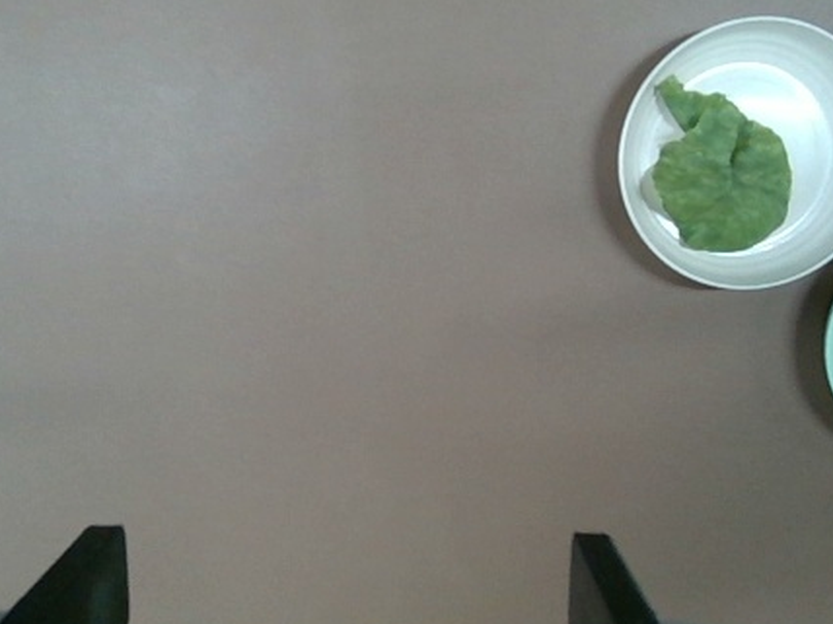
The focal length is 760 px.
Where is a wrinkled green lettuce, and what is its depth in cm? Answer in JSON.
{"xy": [723, 179], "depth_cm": 56.0}
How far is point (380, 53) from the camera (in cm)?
56.7
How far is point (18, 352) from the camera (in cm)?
61.0
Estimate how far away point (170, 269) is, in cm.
59.7
